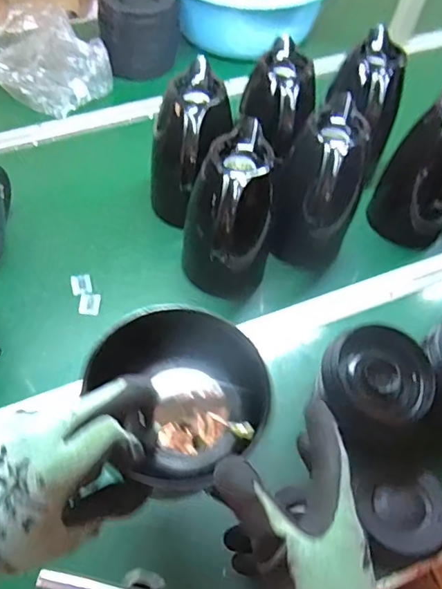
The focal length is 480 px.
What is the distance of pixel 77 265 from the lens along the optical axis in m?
0.758

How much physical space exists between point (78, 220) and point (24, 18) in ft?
1.692

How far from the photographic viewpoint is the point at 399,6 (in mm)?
1174

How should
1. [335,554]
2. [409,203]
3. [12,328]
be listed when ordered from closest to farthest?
[335,554] < [12,328] < [409,203]

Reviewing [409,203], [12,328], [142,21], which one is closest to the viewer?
[12,328]

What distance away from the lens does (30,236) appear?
790mm

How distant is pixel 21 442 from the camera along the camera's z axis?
247 millimetres

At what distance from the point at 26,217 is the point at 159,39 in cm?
50.3

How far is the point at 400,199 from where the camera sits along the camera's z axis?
0.821m

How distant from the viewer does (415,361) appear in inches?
23.81

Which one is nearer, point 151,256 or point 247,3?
point 151,256

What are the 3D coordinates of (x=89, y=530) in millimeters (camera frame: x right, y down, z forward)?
(-82, 147, 277)

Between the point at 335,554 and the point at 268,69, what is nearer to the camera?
the point at 335,554

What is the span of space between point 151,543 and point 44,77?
2.911ft

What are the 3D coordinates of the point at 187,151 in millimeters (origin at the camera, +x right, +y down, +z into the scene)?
(-47, -183, 676)

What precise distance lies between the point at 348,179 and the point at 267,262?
15.5 centimetres

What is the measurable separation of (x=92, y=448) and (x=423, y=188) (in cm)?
69.6

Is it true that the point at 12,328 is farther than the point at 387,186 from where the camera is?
No

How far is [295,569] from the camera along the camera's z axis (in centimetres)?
24.0

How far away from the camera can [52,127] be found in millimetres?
945

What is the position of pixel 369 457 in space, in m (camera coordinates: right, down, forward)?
(0.171, 0.192, 0.558)

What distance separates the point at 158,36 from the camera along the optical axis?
3.524 ft

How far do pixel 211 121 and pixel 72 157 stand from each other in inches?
11.15
